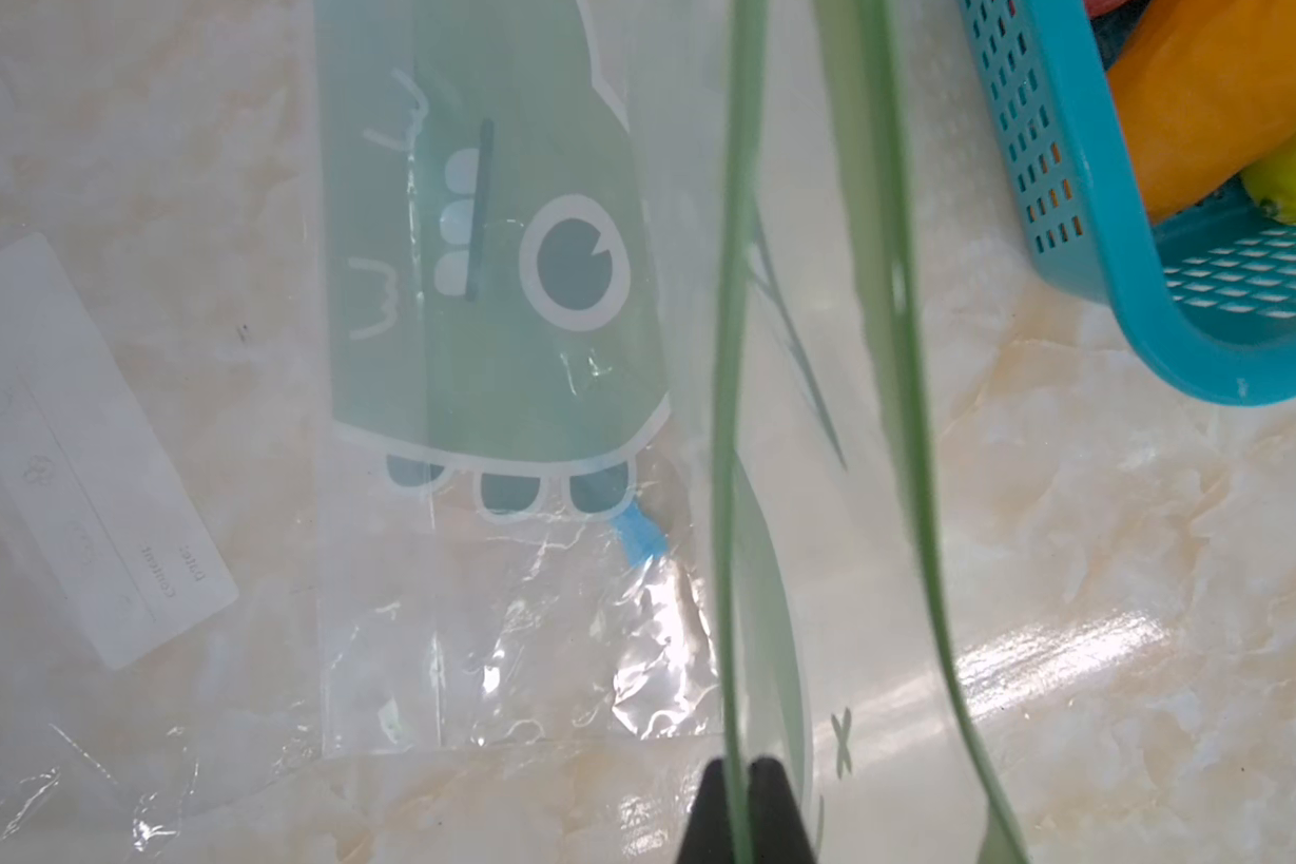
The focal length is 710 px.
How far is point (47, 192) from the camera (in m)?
0.244
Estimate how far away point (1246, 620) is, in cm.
27.5
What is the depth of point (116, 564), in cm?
24.7
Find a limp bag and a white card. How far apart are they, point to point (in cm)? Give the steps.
Limp bag: pixel (633, 524), depth ≈ 25.8 cm
White card: pixel (7, 330), depth ≈ 24.4 cm
Gap across the image ≈ 22.2 cm
Depth gap = 25.8 − 24.4 = 1.4 cm
Distance = √(gap across the image² + depth gap²) = √(22.2² + 1.4²) = 22.2 cm
